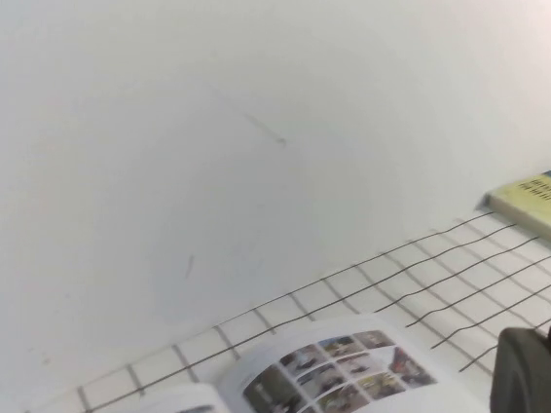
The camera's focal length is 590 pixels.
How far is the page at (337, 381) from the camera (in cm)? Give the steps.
Real span ≈ 22.2 cm
Edge pixels: (221, 381), (455, 381)
Apparent span = 455 - 221 = 234 px
Depth = focal length × real span / apparent span = 590 × 22.2 / 234 = 56.0 cm
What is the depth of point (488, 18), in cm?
63.8
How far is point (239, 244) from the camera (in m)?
0.58
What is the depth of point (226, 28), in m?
0.47
